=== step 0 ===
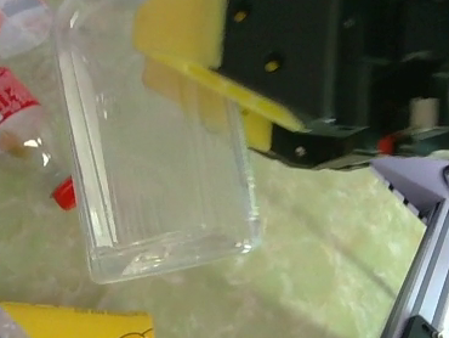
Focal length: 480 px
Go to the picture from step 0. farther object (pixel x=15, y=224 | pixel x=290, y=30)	pixel x=15, y=224
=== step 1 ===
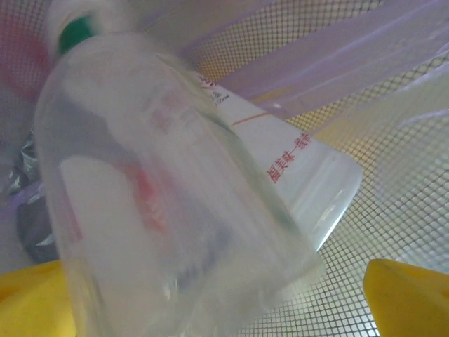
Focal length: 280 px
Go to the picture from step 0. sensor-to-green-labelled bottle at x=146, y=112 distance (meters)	0.168
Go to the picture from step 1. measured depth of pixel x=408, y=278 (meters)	0.068
